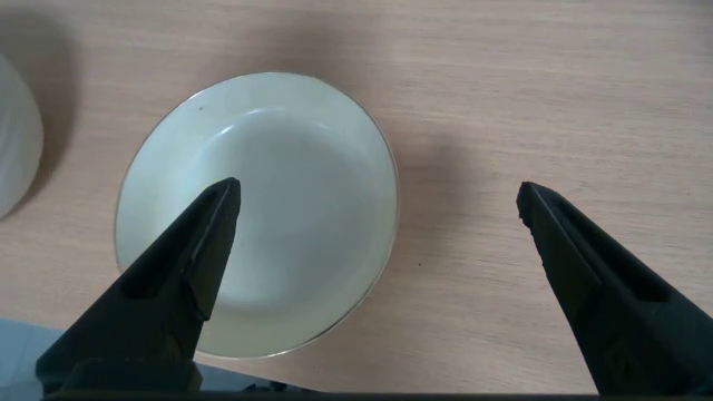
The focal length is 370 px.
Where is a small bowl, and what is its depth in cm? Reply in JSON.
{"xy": [271, 129], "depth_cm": 21.3}
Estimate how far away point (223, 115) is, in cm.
20.2
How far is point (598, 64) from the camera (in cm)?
20.5
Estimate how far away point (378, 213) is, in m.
0.187
